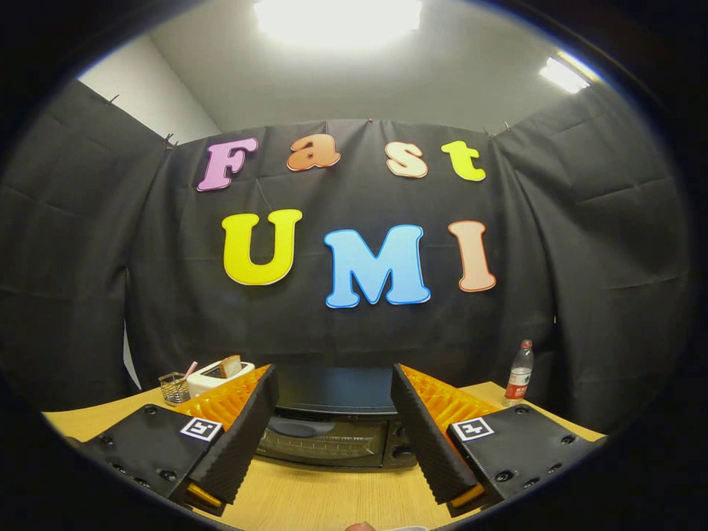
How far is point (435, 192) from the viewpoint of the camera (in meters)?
0.93

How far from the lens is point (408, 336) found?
0.76 m

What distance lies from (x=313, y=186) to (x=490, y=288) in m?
0.83

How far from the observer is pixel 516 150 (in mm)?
900

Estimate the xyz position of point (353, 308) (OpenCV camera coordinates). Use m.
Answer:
(0.000, 0.161, 0.777)

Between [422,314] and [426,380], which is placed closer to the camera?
[426,380]

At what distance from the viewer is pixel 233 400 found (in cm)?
8.8

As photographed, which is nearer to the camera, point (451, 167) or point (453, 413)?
point (453, 413)

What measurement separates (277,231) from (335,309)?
384mm

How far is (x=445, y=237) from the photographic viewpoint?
2.831 feet

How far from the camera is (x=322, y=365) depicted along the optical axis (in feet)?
2.37

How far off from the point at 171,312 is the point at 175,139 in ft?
4.86

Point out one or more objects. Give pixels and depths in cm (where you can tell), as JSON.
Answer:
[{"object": "small wire mesh holder", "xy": [174, 388]}, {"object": "clear plastic bottle", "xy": [519, 375]}, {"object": "white toaster", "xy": [214, 378], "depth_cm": 41.4}, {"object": "toaster oven", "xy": [334, 434], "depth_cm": 26.5}]

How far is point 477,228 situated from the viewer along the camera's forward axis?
0.88 m

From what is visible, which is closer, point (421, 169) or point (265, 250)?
point (265, 250)

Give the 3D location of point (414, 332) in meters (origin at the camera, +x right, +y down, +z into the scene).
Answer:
(0.205, 0.252, 0.759)

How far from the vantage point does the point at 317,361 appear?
2.375 ft

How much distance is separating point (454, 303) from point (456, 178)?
63.5cm
